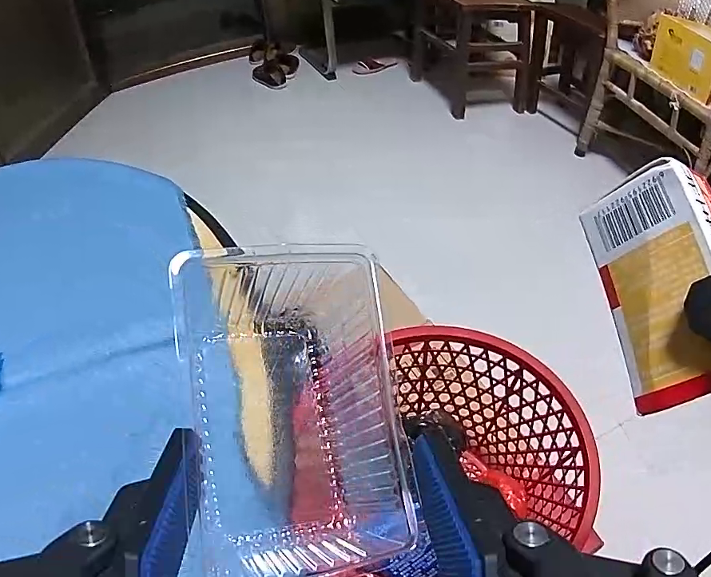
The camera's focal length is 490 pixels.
- How far from the spot at 27,371 is the spot at 357,409 (inches)? No need to be exact. Leave out the unit.
= 12
- Give me the depth of the spot at 348,114. I need it in inches. No need to be exact. Leave out the unit.
= 72
- How distant is the spot at 260,444 from the spot at 348,114 (inches)? No need to be exact. Leave out the unit.
= 72
